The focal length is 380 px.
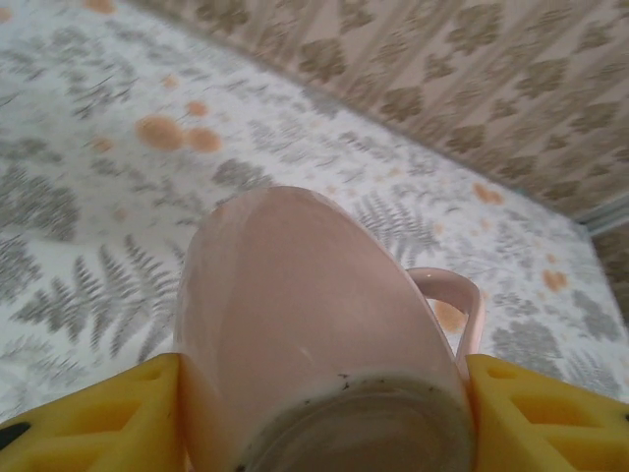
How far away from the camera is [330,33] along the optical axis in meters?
0.480

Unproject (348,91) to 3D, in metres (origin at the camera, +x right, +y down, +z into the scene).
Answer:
(0.044, -0.210, 0.555)

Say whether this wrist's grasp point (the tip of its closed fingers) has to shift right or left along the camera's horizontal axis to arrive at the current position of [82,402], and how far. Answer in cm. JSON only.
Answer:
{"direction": "left", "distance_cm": 4.6}

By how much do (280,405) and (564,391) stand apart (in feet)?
0.174

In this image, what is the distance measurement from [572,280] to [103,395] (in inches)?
30.31

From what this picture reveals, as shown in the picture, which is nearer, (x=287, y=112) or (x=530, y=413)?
(x=530, y=413)

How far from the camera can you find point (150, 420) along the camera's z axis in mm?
68

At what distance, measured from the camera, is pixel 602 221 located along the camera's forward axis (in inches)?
31.85

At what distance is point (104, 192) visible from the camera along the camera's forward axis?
0.989 feet

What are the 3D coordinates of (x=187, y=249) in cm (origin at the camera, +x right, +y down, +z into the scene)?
(-10.8, 1.1, 31.7)

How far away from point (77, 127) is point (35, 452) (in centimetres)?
32.3

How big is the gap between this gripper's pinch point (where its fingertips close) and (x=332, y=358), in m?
0.029

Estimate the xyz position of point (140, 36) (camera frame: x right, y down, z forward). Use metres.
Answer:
(-0.183, -0.206, 0.391)

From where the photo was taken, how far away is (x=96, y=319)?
0.855 feet

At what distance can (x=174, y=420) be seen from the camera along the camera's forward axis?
0.080m

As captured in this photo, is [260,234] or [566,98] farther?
[566,98]

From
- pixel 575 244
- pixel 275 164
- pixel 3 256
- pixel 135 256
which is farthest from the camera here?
pixel 575 244

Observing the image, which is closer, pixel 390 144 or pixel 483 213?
pixel 390 144

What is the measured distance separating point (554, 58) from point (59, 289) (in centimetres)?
62.1

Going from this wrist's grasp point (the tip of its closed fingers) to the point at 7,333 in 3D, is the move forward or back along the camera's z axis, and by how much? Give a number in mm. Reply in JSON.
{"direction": "forward", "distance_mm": 138}

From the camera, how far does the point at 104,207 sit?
29.6 centimetres

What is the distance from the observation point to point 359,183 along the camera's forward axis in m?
0.472

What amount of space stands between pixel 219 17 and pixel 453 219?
15.99 inches

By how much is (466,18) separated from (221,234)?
19.41 inches

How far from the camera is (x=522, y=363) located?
0.487m

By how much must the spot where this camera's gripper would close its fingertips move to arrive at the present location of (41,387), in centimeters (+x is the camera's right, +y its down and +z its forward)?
(-16.9, 5.7, 13.6)

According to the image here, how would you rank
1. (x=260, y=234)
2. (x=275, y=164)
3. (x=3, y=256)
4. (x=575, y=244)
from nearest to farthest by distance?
(x=260, y=234) < (x=3, y=256) < (x=275, y=164) < (x=575, y=244)
